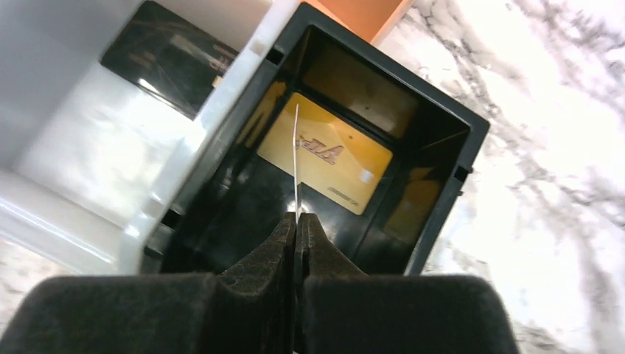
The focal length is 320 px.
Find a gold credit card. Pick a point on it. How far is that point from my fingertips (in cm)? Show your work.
Where the fingertips would meet: at (300, 218), depth ~ 14.9 cm
Gold credit card: at (343, 161), depth ~ 23.0 cm
Forward = object depth - fingertip depth = 23.0 - 14.9 = 8.1 cm
Right of the fingertips ~ 2.7 cm
Down from the fingertips ~ -3.1 cm
Distance = sqrt(forward**2 + right**2 + down**2) = sqrt(8.1**2 + 2.7**2 + (-3.1)**2) = 9.1 cm
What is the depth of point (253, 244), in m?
0.216
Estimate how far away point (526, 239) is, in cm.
25.7
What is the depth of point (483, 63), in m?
0.268
